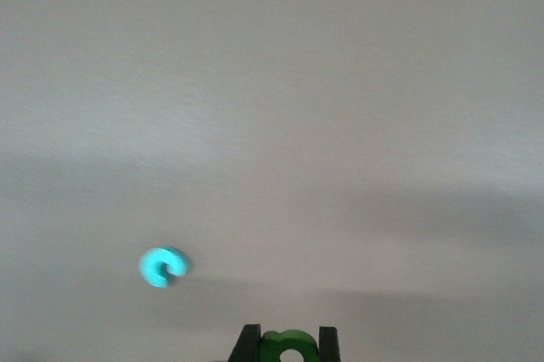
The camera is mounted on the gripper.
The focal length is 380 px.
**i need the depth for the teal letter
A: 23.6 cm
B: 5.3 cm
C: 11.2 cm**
A: 23.6 cm

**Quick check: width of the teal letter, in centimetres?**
2.8 cm

